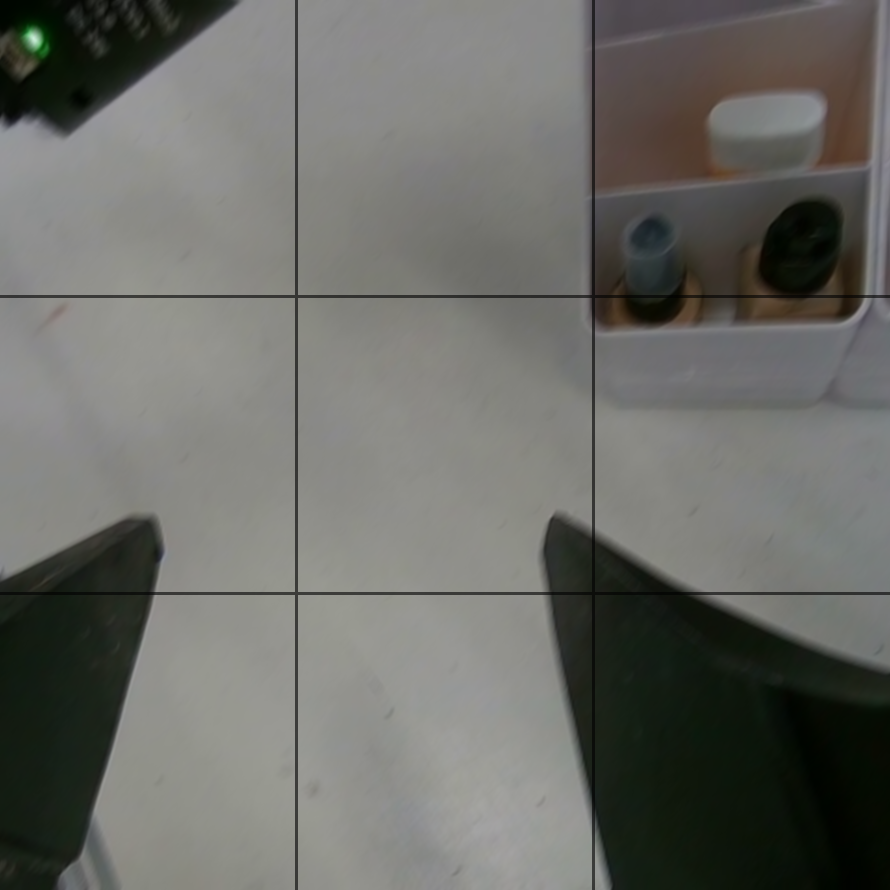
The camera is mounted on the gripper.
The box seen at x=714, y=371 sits 0.203 m from the gripper's fingertips.
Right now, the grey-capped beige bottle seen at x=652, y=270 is 0.167 m from the gripper tips.
